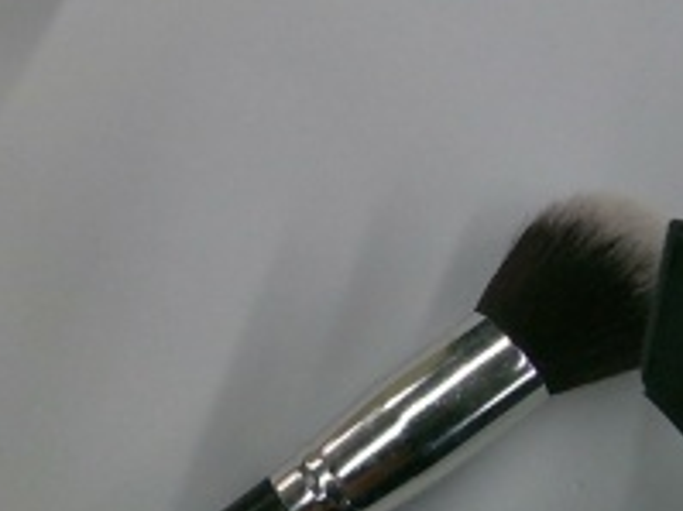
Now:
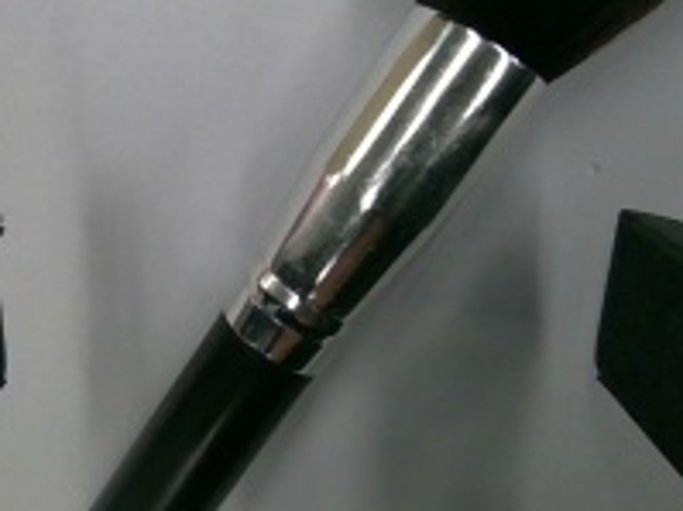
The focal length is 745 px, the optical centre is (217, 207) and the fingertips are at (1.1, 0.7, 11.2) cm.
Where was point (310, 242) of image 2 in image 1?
[353, 441]
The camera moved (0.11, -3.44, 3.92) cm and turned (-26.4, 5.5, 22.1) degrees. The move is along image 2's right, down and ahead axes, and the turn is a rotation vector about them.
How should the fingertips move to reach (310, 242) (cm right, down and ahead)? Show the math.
Same point in image 1: (353, 441)
Lens distortion: small
Corrected for the turn = (353, 441) rotated by (26.4, -5.5, -22.1) degrees = (288, 44)
Parallax in y = 44 - 242 = -198 px
Pixels from centre = 44 - 207 = -163 px
Depth = (focal length * move down - pixels from centre * move ahead) / parallax = (745 * (-3.44) - (-163) * 3.92) / (-198) = (-2562.8 - (-638.96)) / (-198) = -1923.84 / (-198) = 9.7 cm
Right of the camera = (x - centre x) * depth / focal length = (310 - 217) * 9.7 / 745 = 1.2 cm
Down from the camera = (y - centre y) * depth / focal length = (242 - 207) * 9.7 / 745 = 0.5 cm
Offset = (right, down, depth) - fingertips = (1.2, 0.5, 9.7) - (1.1, 0.7, 11.2) = (0.1, -0.2, -1.5) cm
Between the fingers? yes
